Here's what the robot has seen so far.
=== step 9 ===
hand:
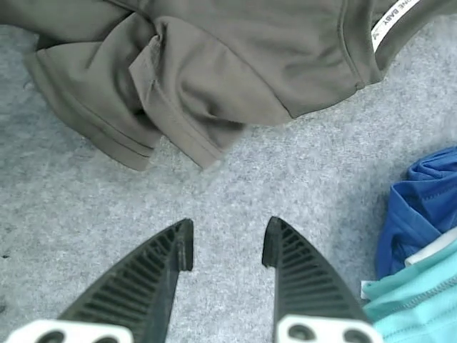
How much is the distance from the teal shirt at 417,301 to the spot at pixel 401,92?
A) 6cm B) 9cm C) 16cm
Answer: C
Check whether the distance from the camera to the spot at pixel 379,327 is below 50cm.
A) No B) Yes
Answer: B
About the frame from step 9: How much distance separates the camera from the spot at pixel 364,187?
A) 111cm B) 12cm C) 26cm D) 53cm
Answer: C
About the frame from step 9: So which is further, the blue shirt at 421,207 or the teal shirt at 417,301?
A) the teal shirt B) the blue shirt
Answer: B
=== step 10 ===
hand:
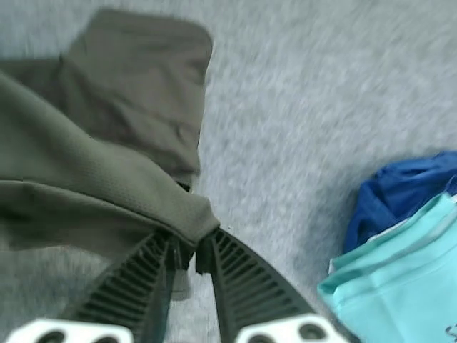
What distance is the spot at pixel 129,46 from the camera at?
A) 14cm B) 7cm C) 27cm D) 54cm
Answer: C
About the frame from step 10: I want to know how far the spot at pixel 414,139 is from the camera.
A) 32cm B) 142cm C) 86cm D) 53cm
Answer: A
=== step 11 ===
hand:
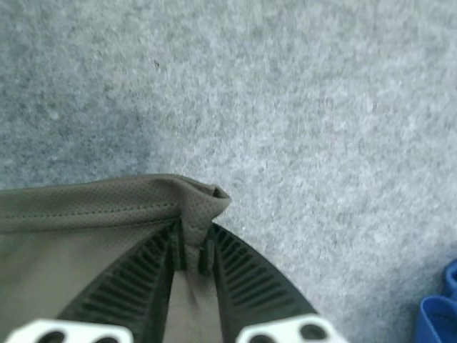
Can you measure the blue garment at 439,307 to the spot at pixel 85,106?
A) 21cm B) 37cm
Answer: A
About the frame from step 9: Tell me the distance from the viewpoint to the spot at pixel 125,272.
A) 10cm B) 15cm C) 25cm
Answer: A
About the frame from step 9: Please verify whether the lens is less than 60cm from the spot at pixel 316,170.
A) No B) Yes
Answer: B
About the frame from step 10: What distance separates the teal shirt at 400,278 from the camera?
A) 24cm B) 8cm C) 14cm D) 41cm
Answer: A
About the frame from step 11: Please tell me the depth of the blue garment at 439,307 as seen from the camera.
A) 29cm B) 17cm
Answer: B
